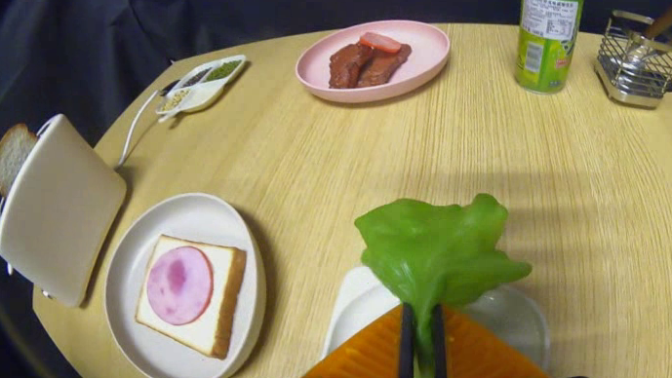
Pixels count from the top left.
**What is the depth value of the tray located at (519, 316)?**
Along the camera's viewing axis, the tray located at (519, 316) is 15.7 cm out.

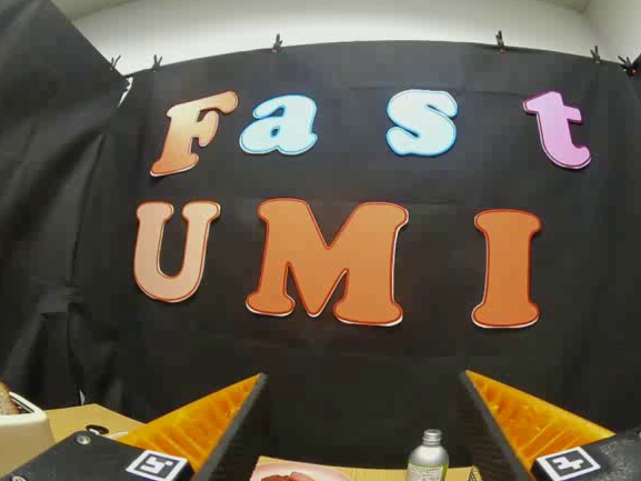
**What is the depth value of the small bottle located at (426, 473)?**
Along the camera's viewing axis, the small bottle located at (426, 473) is 38.4 cm out.

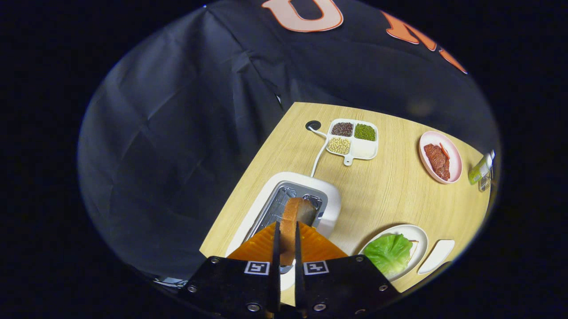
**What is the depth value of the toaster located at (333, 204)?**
Along the camera's viewing axis, the toaster located at (333, 204) is 17.8 cm out.

